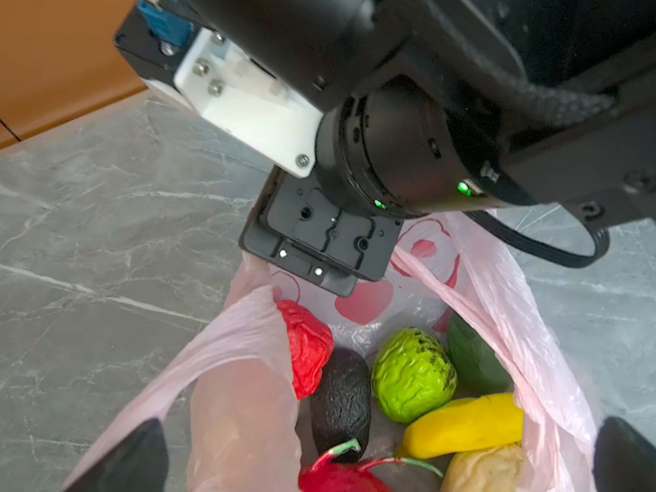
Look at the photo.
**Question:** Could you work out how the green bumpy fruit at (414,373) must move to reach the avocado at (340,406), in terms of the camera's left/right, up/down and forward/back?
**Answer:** Left 0.060 m, down 0.024 m, back 0.002 m.

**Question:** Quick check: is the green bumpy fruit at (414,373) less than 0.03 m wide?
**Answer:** No.

